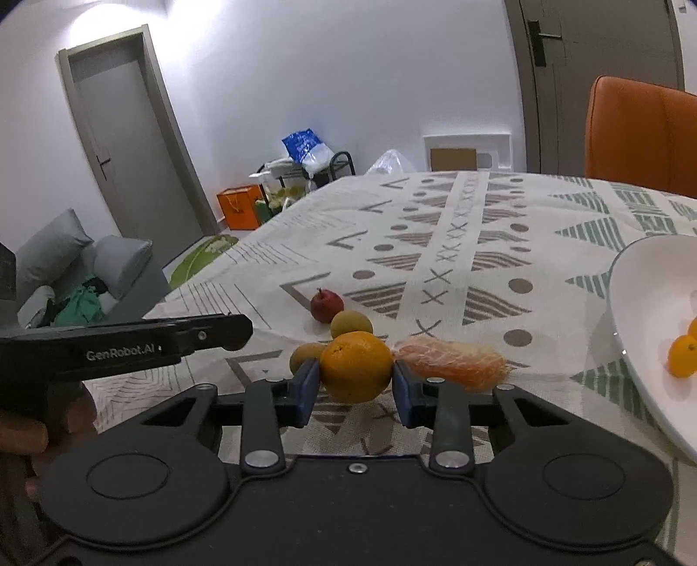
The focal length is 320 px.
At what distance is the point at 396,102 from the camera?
1497 millimetres

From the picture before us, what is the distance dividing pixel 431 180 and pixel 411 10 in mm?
1385

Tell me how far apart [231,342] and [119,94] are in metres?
2.76

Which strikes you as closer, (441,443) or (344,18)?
(441,443)

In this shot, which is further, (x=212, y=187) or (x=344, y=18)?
(x=212, y=187)

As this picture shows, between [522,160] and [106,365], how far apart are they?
169.7 centimetres

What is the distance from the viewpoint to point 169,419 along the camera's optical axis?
71 millimetres

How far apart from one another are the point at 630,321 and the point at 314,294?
0.23m

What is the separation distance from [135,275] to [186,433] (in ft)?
5.14

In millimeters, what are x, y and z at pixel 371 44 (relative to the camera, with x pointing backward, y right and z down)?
(-1329, 68, -1253)

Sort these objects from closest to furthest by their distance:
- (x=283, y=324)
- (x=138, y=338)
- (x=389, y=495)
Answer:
(x=389, y=495)
(x=138, y=338)
(x=283, y=324)

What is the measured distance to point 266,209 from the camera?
84.84 inches

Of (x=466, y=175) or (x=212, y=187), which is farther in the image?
(x=212, y=187)

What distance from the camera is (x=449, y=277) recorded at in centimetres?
23.5

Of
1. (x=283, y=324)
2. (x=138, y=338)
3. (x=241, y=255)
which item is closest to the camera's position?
(x=138, y=338)

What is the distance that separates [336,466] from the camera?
0.182 ft

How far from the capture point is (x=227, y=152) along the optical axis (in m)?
2.24

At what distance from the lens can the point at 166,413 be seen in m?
0.07

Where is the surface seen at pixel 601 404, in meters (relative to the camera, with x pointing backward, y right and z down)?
(-0.128, 0.129, 0.062)

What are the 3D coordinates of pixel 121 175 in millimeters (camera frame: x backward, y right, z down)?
(-1864, -1787, -849)

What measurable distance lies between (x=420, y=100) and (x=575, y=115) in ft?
2.57

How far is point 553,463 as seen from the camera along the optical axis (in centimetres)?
4.9

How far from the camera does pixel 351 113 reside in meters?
1.65
